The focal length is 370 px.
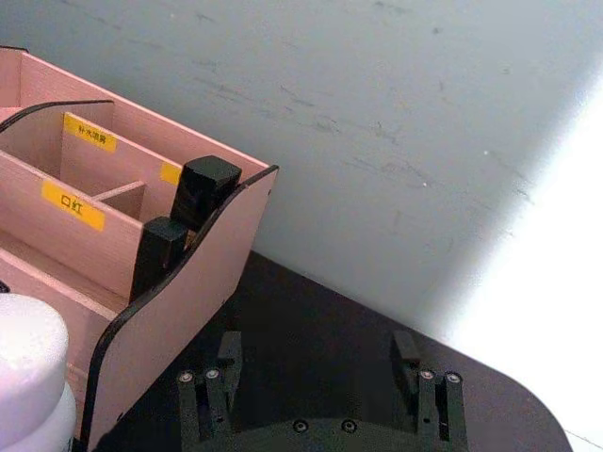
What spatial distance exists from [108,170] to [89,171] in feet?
0.064

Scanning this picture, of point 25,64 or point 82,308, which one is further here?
point 25,64

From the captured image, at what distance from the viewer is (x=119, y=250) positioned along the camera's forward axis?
0.777 feet

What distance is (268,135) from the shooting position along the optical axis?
0.410 m

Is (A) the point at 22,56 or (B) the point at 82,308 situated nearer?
(B) the point at 82,308

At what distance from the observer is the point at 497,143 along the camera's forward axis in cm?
35.7

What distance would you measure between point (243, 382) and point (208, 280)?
85 mm

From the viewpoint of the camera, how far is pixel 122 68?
427 mm

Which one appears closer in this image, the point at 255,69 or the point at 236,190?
the point at 236,190

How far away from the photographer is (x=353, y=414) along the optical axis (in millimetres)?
297

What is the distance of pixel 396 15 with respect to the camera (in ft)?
1.110

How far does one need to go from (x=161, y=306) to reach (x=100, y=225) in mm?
72

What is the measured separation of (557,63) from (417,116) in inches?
4.82

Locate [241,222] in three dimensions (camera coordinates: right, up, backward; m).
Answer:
(-0.044, 0.003, -0.282)

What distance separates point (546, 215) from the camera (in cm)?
36.9

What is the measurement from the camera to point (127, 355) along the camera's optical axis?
0.194 meters

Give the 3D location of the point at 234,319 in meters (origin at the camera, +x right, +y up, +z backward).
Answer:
(-0.059, -0.085, -0.338)

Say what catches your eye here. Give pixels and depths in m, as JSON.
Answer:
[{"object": "rounded cap", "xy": [29, 376], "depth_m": 0.091}, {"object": "tiered storage box", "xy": [178, 292], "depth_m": 0.223}]
